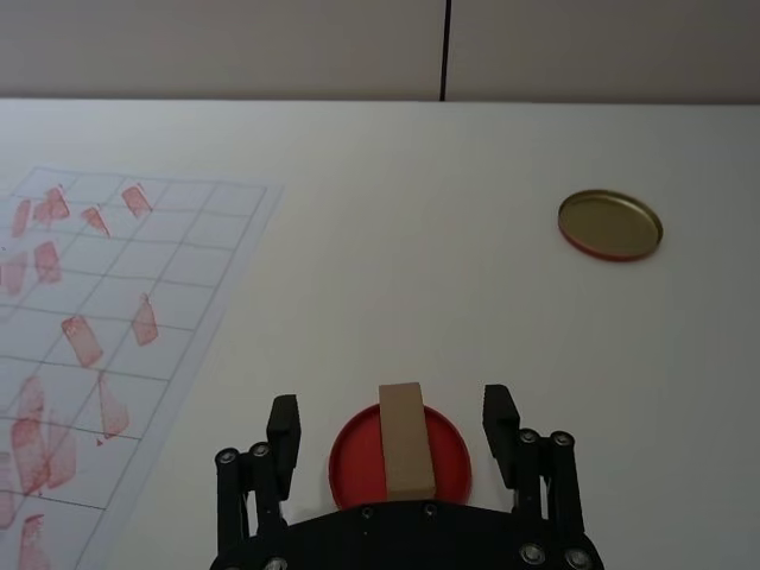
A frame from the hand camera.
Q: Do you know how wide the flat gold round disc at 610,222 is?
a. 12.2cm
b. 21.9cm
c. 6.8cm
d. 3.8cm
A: c.
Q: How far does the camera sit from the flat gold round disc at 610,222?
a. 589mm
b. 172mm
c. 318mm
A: c.
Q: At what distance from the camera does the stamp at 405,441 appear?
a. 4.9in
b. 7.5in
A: b.
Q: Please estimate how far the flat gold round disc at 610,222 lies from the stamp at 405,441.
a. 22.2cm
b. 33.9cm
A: a.
